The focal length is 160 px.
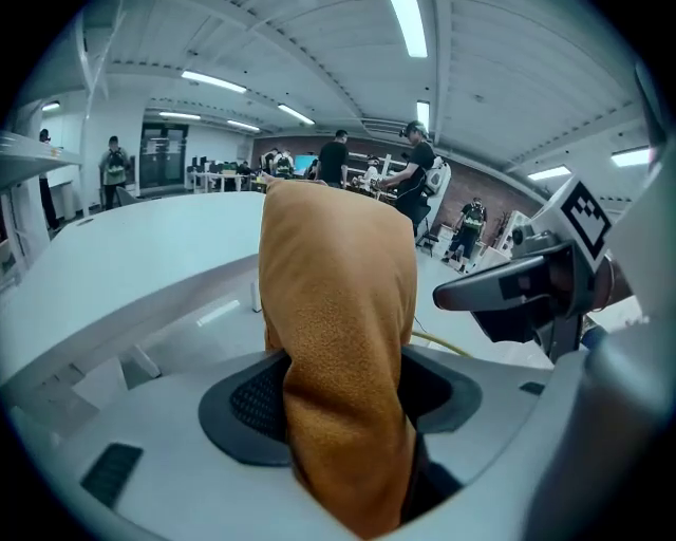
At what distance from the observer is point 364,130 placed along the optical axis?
3618 mm

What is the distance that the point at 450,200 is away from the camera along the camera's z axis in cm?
346.0

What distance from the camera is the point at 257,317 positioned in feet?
3.007

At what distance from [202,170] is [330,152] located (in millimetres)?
4051

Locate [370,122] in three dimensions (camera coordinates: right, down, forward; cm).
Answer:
(78.7, -364.4, 309.1)

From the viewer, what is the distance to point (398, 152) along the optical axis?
367.6cm

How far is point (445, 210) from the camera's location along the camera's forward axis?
3.576m

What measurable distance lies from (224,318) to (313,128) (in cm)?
593.5

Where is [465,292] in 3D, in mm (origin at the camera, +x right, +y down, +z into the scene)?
(104, 20, 110)

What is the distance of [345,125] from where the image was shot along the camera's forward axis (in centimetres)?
357.4

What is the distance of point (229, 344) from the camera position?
2.318ft

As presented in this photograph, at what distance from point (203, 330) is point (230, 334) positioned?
17.5 centimetres

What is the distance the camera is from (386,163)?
11.648 feet

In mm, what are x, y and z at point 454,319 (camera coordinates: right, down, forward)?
(1173, 520, 1359)

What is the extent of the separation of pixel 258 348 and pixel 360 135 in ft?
17.672

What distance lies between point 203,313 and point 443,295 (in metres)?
1.200

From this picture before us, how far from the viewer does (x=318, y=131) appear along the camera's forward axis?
416.2cm
